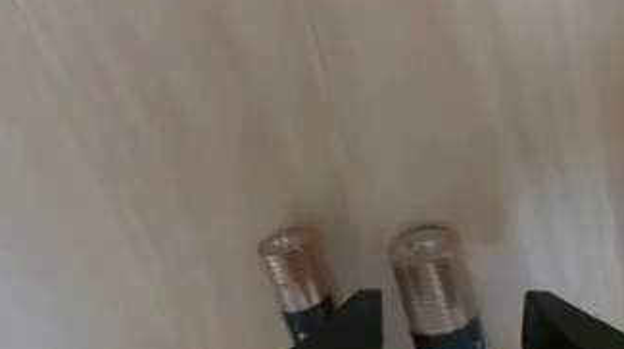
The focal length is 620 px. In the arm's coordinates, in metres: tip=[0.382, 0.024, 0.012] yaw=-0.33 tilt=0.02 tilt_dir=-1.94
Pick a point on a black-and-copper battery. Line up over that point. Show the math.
Black-and-copper battery: at (427, 257)
Going straight down, the gripper lands at: (454, 286)
Gap right in the picture ≈ -0.006 m
Gap up in the picture ≈ 0.005 m
Picture right, in the arm's axes = (cos(yaw), sin(yaw)) = (cos(-0.33), sin(-0.33)) = (0.946, -0.324)
Picture up, in the arm's axes = (-sin(yaw), cos(yaw)) = (0.324, 0.946)
Move = gap right × picture right + gap up × picture up = -0.006 × (0.946, -0.324) + 0.005 × (0.324, 0.946) = (-0.004, 0.007) m
New position = tip + move = (0.382, 0.024) + (-0.004, 0.007) = (0.378, 0.031) m
Distance to move = √((-0.004)² + 0.007²) = 0.008 m
Lined up already (within 0.02 m)? 0.008 < 0.02, so yes
